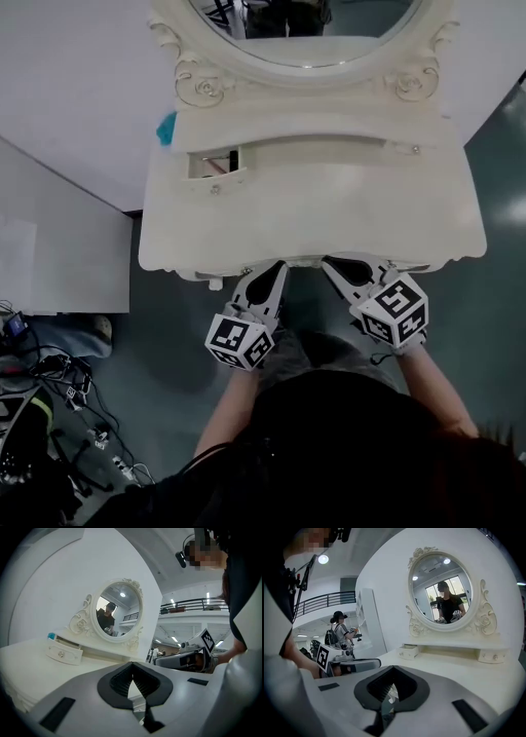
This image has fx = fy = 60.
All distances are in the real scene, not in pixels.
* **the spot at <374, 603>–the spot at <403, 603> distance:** 62.8 cm
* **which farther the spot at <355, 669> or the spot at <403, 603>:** the spot at <403, 603>
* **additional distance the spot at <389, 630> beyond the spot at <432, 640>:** 47.7 cm
